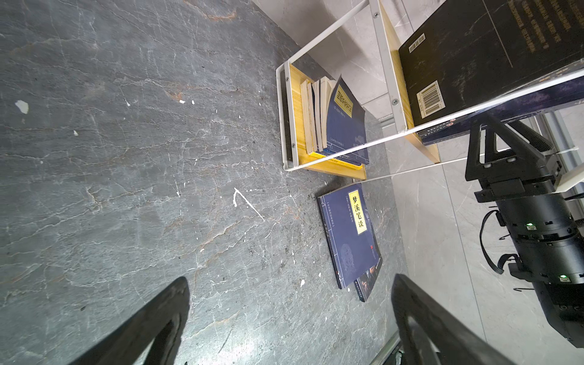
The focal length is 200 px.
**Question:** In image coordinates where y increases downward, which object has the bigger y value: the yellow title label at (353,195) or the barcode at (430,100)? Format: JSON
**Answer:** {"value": "the yellow title label"}

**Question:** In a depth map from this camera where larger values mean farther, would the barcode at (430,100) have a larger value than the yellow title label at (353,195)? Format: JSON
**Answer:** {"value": "no"}

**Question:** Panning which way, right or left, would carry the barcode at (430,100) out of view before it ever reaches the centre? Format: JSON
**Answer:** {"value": "left"}

